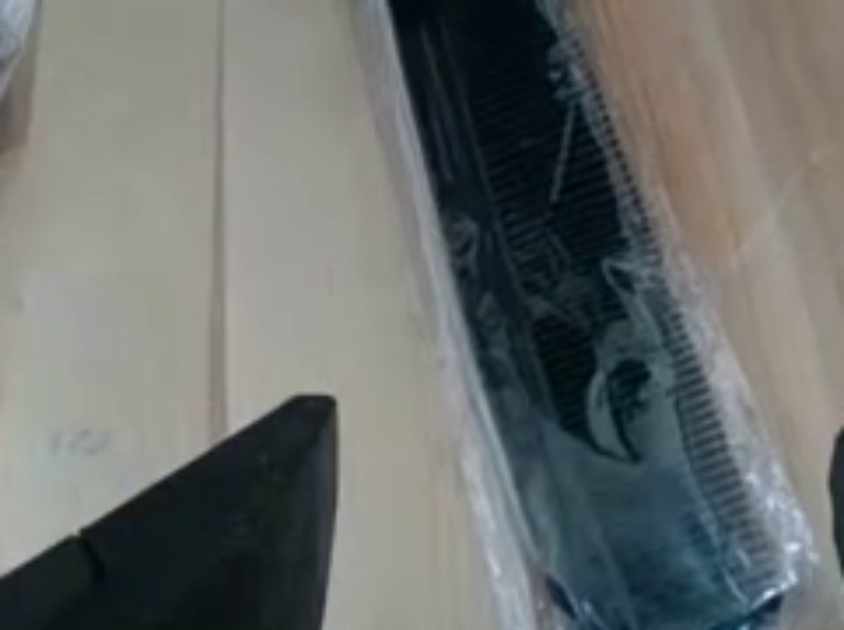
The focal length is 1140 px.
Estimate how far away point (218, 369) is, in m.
0.180
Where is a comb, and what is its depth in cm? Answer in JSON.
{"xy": [660, 558], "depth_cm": 14.2}
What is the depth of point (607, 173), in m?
0.170
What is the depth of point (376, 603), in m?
0.153
